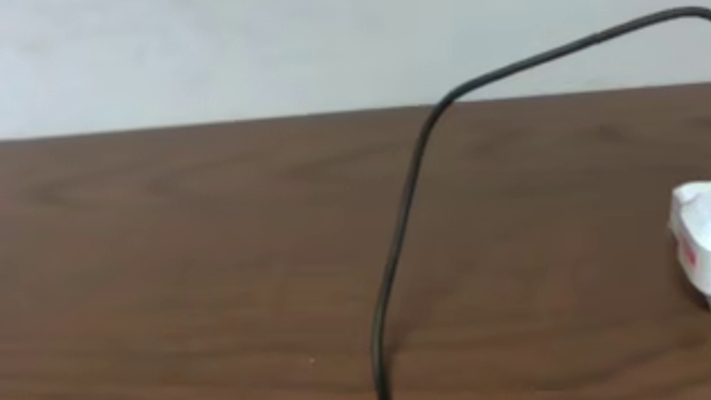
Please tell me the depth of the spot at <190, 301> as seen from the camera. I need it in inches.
The depth is 17 inches.
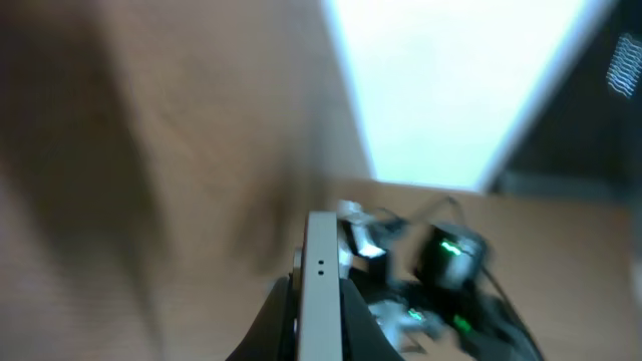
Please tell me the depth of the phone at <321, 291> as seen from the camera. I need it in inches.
The depth is 3 inches.
